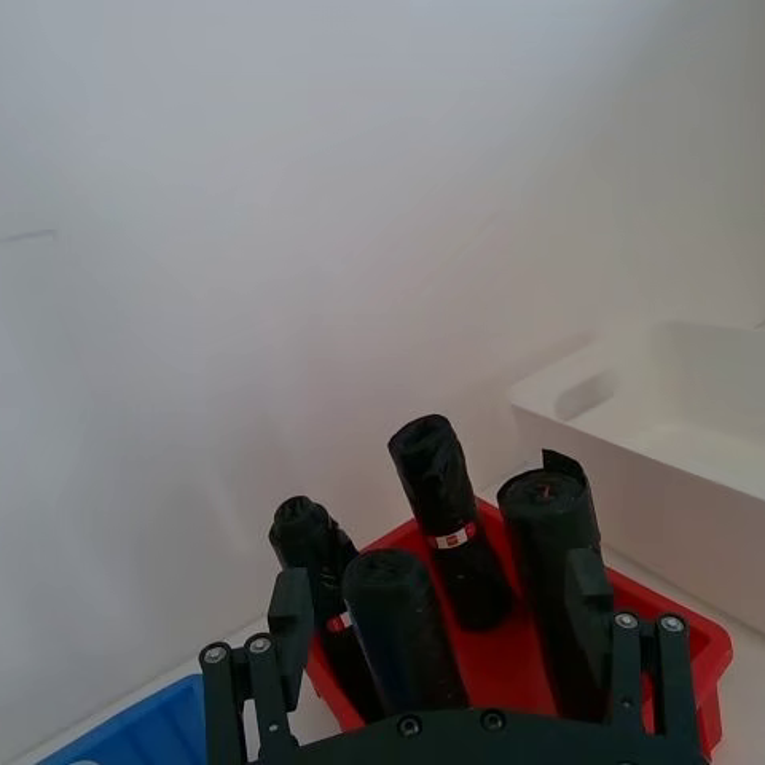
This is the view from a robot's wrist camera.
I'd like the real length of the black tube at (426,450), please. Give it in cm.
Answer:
roughly 15.5 centimetres
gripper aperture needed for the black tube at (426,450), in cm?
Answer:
roughly 3.7 centimetres
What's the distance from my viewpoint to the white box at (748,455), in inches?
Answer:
roughly 21.7 inches
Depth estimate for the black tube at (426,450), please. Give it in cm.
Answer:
roughly 39.5 centimetres
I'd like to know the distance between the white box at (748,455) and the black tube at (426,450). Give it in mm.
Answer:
roughly 328 millimetres
